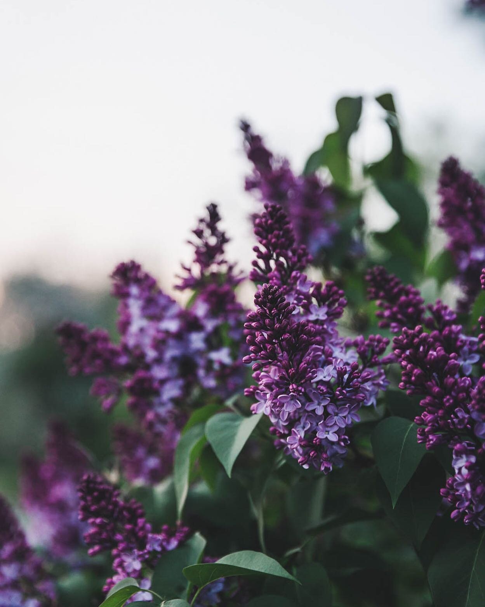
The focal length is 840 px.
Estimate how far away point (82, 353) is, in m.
0.63
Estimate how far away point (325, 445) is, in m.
0.44
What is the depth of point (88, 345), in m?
0.62
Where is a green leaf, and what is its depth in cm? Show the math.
Position in the image: (236, 568)
Opposite edges: (183, 572), (279, 564)
Span in the image = √((279 - 183)² + (572 - 564)²) = 96 px
Real span ≈ 4.8 cm
Distance = focal length × real span / span in the image = 840 × 4.8 / 96 = 42.0 cm
